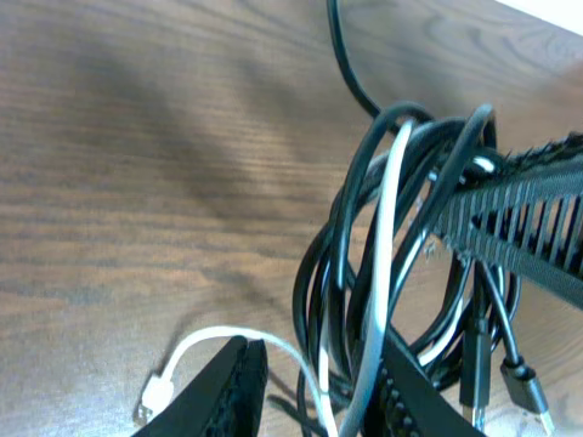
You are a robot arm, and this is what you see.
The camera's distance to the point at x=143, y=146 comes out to 27.3 centimeters.
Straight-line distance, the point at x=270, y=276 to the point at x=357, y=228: 9.5 centimeters.
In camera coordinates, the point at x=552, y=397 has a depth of 42.0 centimeters.
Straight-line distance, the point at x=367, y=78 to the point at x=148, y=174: 23.8 centimeters.
